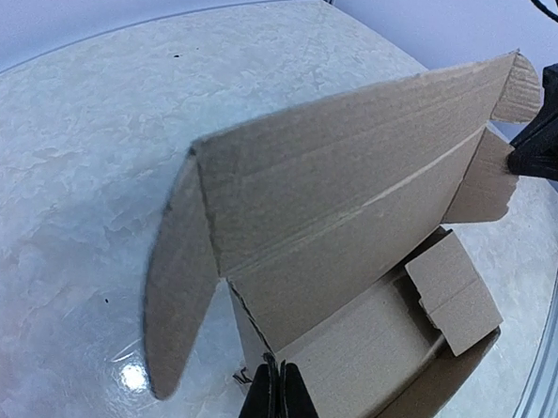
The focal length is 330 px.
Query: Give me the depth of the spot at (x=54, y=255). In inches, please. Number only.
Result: 8.6
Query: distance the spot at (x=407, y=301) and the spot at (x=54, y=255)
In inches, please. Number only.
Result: 11.3
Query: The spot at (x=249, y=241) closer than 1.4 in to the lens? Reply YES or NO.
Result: NO
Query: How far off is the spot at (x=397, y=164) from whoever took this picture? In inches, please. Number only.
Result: 4.5
